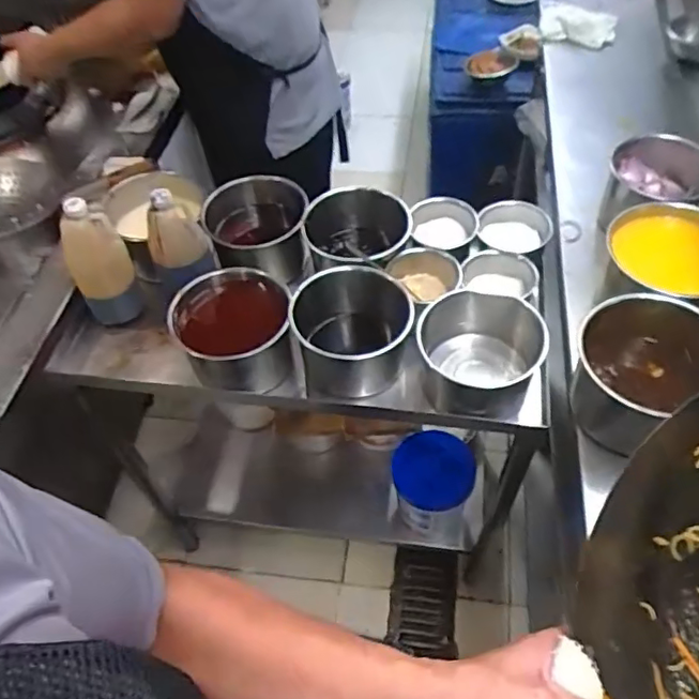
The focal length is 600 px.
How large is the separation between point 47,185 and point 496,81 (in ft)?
4.409

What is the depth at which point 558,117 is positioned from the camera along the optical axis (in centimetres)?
133.2

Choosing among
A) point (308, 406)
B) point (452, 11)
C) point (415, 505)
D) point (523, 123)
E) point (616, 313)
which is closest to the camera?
point (616, 313)

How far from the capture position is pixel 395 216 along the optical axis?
1.051m

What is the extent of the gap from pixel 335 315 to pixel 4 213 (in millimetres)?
753

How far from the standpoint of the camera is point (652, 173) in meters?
0.978

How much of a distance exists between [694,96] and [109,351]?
1.284 m

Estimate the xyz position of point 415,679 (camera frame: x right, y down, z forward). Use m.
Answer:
(0.044, 0.218, 0.397)

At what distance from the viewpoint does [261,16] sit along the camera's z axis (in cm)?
111.9

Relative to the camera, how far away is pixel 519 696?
38.1 cm

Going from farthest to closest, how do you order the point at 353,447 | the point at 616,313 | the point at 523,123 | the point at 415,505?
1. the point at 523,123
2. the point at 353,447
3. the point at 415,505
4. the point at 616,313

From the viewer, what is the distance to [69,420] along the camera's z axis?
1273 mm

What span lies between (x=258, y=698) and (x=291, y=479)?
1130mm

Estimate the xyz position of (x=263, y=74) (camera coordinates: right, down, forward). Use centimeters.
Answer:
(-17.4, -56.1, 124.3)

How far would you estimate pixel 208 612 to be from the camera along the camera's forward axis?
433 mm

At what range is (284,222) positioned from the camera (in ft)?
3.761

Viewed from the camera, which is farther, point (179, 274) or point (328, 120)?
point (328, 120)

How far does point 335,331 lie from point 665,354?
51.2cm

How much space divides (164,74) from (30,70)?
33.4 centimetres

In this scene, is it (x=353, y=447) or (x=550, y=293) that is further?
(x=353, y=447)

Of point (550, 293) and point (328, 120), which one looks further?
point (328, 120)

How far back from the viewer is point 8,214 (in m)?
1.262

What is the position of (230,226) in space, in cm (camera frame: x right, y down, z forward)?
(-22.3, -23.1, 114.6)
